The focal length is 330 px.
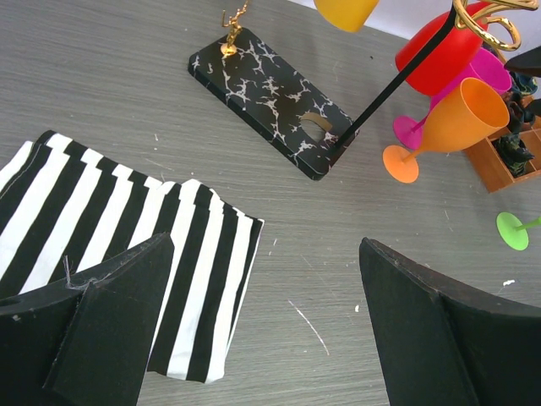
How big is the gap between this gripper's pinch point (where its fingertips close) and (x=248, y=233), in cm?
24.9

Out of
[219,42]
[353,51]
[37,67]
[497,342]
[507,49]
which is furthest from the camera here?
[353,51]

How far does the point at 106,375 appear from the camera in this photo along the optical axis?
0.090 meters

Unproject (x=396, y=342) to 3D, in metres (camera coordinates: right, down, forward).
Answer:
(0.041, 0.045, 0.106)

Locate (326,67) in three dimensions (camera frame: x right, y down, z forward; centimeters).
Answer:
(10.3, -25.2, 60.4)

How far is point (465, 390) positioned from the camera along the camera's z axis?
0.073 meters

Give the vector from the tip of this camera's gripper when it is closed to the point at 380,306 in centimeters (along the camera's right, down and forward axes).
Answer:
(4.3, 2.0, -2.9)

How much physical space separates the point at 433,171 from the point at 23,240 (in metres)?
0.608

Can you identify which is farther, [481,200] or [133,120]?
[481,200]

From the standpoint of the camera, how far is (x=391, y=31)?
0.738m

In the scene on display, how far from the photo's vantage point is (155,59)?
1.559 feet

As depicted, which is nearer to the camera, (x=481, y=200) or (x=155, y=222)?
(x=155, y=222)

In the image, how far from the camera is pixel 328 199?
19.03 inches

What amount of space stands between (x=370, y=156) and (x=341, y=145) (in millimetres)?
79

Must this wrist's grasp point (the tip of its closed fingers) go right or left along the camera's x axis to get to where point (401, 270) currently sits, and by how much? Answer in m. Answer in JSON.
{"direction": "right", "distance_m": 0.043}

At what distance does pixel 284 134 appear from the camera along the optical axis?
0.479 metres

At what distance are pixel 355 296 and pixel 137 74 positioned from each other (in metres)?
0.423

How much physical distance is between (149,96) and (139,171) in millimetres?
117

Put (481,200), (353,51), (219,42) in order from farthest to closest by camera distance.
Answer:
(353,51) > (481,200) > (219,42)

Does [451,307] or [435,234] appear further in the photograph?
[435,234]

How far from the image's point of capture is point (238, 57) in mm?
508

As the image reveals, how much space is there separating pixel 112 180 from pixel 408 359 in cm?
36.4

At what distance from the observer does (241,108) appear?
0.472m

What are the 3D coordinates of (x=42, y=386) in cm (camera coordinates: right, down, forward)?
(-4.7, 3.8, 6.8)

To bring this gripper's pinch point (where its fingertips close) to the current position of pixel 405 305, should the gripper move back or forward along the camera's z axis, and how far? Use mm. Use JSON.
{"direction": "back", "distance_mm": 49}

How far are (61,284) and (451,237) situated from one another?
57.7cm

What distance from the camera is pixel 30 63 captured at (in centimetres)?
40.6
